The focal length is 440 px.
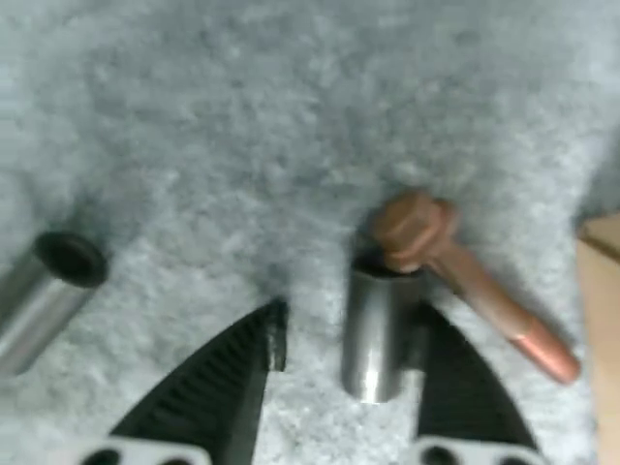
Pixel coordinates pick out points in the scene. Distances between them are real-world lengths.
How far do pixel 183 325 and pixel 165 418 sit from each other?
3.0 cm

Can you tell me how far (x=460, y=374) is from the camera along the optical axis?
0.095m

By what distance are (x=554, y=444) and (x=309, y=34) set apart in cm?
12.8

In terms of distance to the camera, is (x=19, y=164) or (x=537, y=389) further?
(x=537, y=389)

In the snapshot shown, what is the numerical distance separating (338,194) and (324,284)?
0.075 ft

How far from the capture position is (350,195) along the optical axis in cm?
9.5

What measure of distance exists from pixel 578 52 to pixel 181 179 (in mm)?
82

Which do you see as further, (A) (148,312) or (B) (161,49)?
(A) (148,312)

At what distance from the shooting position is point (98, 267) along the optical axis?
0.098m

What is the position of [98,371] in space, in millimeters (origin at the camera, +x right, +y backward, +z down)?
(-56, -111, 35)

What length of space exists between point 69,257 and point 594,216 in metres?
0.116

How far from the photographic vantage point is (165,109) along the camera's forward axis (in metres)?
0.087

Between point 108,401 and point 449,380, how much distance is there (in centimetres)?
8.7

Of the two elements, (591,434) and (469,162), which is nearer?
(469,162)

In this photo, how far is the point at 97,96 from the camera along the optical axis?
86 millimetres

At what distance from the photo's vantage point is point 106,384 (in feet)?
0.369

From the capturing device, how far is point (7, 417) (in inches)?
4.61

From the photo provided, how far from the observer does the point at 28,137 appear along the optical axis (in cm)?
8.9

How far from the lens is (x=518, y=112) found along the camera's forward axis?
87mm

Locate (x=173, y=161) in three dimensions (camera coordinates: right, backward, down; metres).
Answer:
(-0.031, -0.092, -0.015)

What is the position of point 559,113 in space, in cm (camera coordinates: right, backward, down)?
(4.7, -8.6, -2.4)
